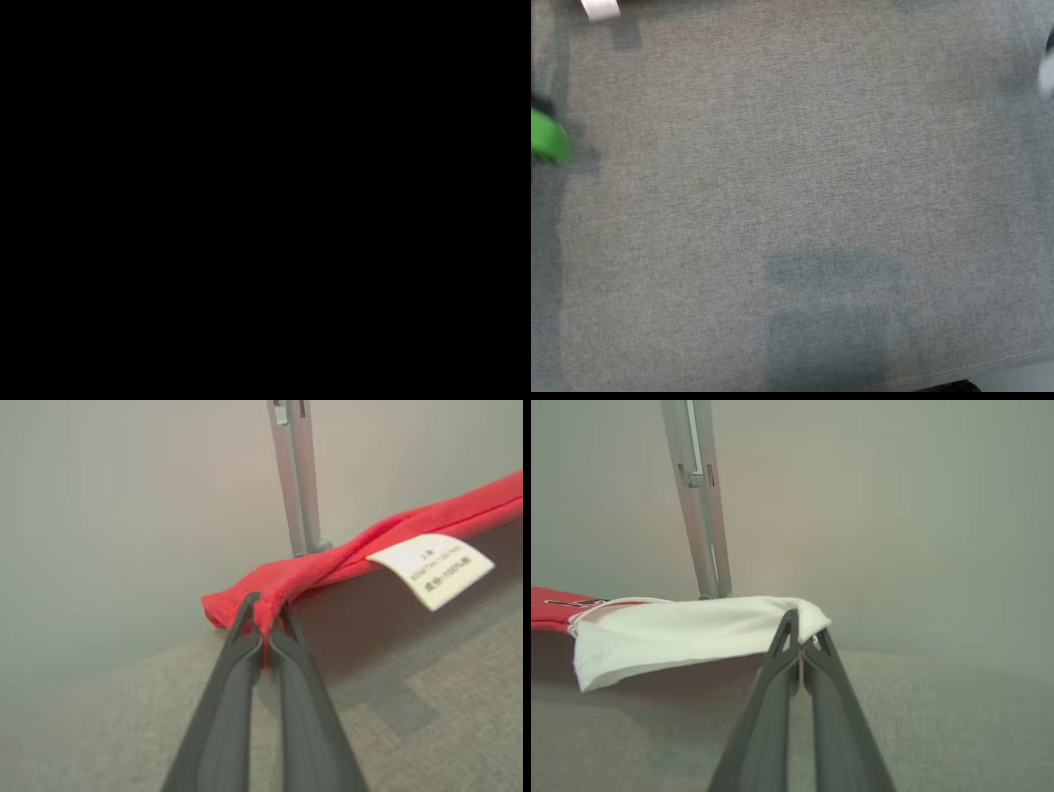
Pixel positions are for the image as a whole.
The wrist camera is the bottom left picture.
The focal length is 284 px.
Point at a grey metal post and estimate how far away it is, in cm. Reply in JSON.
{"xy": [298, 472], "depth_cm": 47.7}
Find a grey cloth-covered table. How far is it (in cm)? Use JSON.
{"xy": [495, 687], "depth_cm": 14.6}
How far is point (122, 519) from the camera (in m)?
0.42
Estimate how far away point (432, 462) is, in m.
0.55
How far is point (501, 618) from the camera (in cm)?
18.4
